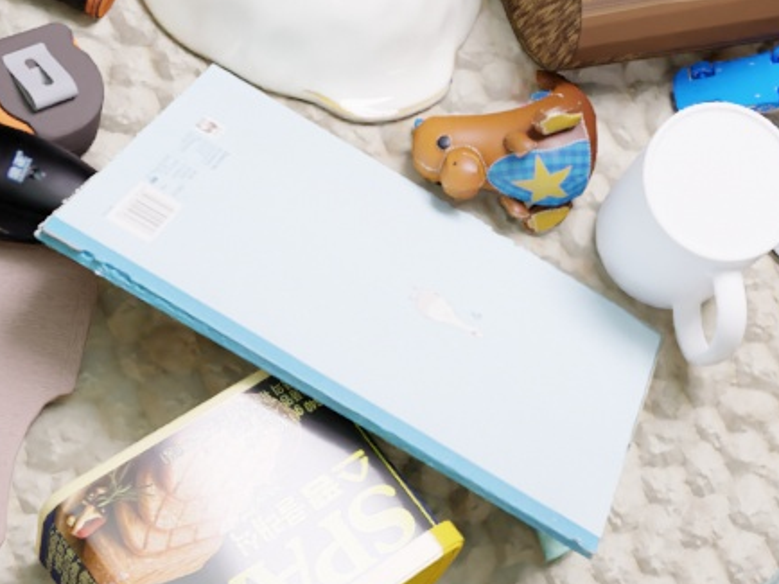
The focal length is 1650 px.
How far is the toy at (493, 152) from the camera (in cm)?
80.2
